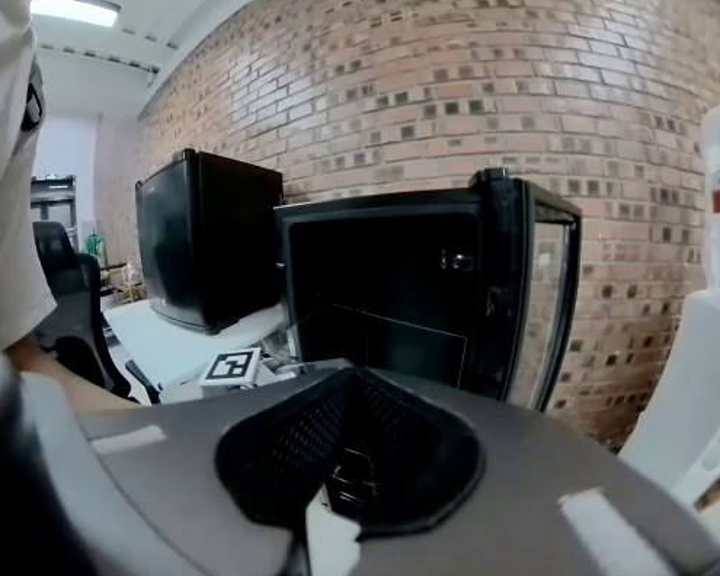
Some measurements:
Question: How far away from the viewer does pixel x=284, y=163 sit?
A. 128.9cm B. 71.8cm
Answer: B.

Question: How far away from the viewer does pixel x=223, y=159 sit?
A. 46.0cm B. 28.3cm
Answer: A.

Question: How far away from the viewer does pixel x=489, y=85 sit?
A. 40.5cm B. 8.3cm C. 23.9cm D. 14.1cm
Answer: A.

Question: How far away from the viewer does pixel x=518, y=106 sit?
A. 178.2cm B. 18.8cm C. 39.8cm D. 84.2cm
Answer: C.

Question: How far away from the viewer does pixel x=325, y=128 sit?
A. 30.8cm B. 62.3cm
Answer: B.

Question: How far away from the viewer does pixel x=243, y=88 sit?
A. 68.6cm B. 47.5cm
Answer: A.

